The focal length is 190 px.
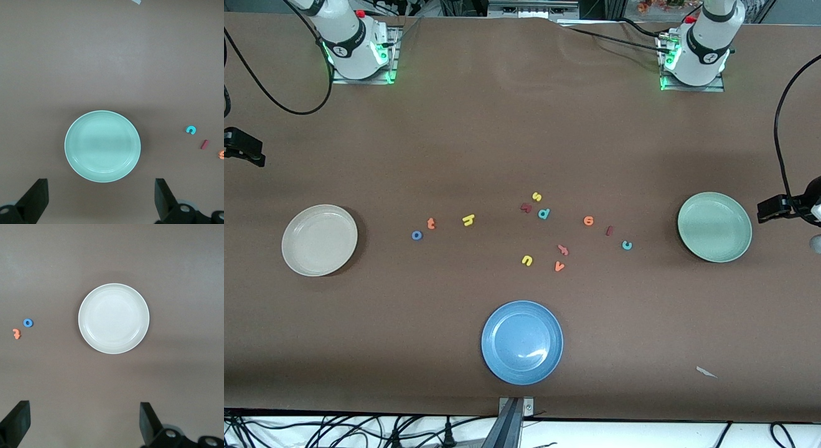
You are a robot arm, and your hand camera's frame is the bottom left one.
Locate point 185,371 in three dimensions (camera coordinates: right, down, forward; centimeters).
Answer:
(23.0, 11.2, 59.8)

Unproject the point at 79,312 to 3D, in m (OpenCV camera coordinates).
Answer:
(-0.091, -0.065, 0.517)

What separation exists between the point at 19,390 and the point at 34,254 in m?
0.419

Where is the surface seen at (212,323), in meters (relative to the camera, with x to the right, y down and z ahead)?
(0.296, -0.037, 0.571)

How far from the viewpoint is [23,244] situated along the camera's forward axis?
497 millimetres

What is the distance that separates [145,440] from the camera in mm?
128

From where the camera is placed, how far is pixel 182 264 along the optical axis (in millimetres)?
532

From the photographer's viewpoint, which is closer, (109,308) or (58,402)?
(109,308)

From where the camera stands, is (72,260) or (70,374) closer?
(72,260)

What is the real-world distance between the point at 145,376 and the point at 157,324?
16.6cm

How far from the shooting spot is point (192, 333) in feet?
1.882

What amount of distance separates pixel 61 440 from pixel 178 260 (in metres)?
0.679

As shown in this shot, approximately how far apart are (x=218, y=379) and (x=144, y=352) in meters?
0.256

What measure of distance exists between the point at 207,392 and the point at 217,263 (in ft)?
1.278

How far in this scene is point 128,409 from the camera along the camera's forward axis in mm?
615

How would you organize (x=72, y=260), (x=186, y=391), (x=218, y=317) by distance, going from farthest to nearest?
(x=186, y=391)
(x=218, y=317)
(x=72, y=260)

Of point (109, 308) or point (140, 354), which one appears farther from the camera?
point (140, 354)

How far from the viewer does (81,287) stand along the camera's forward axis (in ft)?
1.735

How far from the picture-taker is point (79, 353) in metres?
0.567

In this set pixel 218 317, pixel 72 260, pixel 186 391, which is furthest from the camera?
pixel 186 391

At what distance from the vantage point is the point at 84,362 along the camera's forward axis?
574 mm

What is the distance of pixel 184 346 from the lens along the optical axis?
58.1 centimetres

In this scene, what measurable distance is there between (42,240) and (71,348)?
315 millimetres
